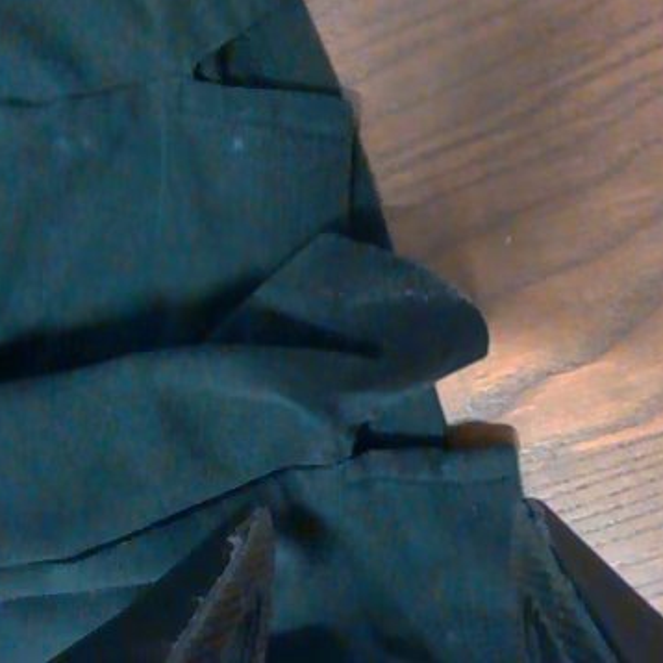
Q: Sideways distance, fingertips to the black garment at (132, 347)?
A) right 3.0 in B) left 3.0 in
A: B
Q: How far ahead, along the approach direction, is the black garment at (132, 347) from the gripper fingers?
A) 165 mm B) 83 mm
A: B
